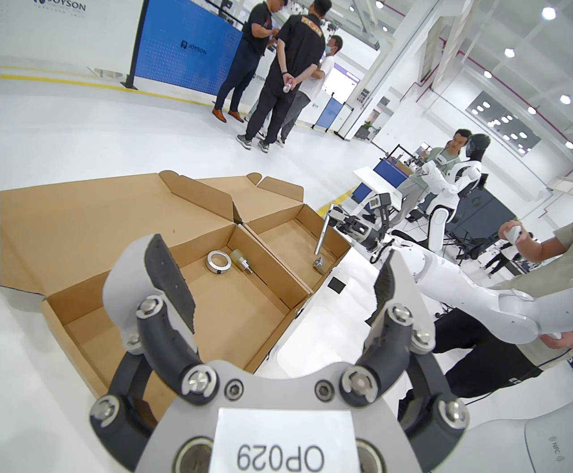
From the lens, pixel 267,106 is about 2.45 meters away.
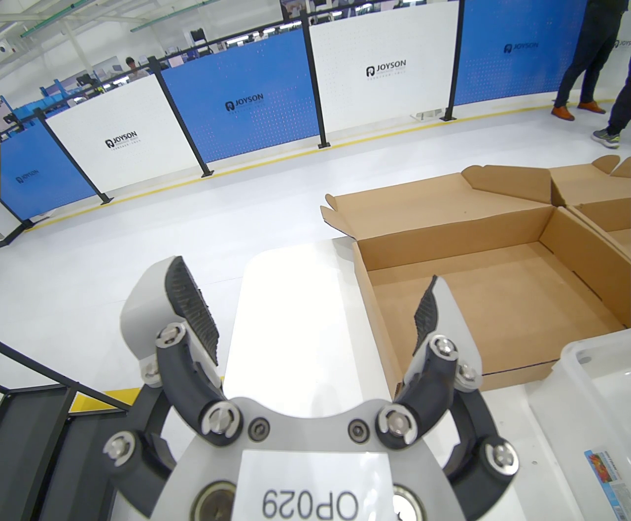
From the lens, pixel 553,192 is about 0.34 meters away.
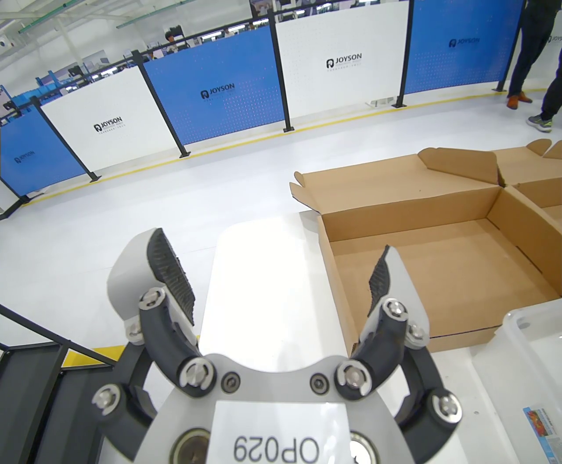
From the lens, pixel 483,249 is about 0.32 meters away.
